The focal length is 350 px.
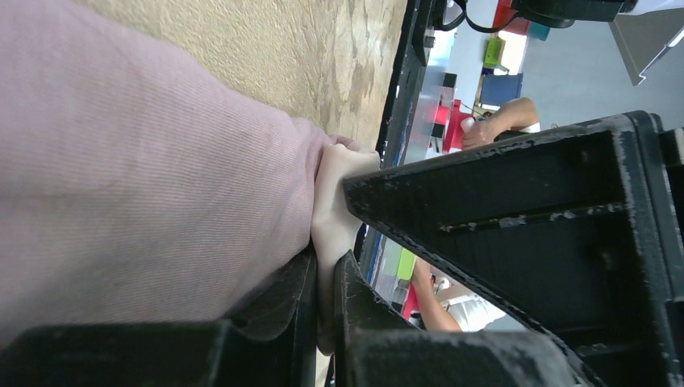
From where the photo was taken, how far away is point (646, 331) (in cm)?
9.1

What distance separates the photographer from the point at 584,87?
7.724 ft

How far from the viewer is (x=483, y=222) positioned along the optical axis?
107mm

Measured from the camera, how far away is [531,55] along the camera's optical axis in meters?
2.378

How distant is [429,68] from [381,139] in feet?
0.668

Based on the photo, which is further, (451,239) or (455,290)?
(455,290)

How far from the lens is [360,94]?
0.192 metres

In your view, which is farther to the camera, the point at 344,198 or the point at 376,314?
the point at 344,198

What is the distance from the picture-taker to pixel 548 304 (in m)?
0.104

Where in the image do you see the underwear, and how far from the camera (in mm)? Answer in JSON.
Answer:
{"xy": [145, 177], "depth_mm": 62}

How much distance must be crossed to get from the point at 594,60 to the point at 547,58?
0.295 meters

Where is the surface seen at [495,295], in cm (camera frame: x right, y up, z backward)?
(4.7, -3.1, -10.8)

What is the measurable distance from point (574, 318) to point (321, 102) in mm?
113

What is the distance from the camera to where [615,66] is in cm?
229.9

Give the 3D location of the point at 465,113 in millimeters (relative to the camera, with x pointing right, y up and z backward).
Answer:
(356, 245, -1041)

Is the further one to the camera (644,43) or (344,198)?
(644,43)

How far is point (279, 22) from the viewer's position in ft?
0.312
